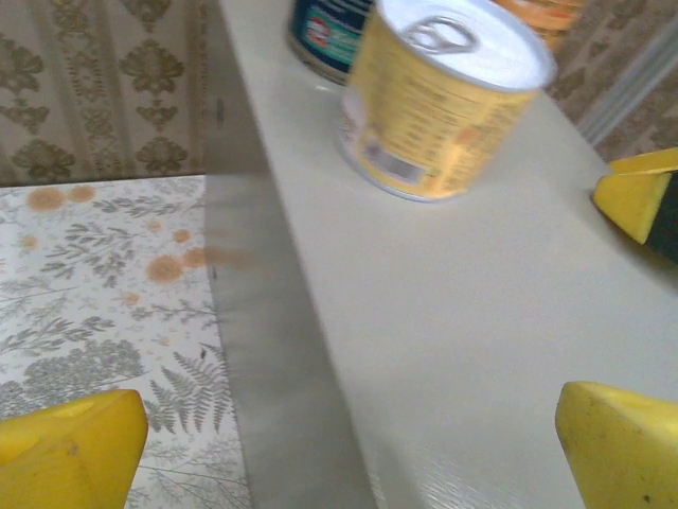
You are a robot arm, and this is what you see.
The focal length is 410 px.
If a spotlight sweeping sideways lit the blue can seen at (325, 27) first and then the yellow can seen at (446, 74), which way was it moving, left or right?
Right.

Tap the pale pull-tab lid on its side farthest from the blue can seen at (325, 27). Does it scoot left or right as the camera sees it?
Left.

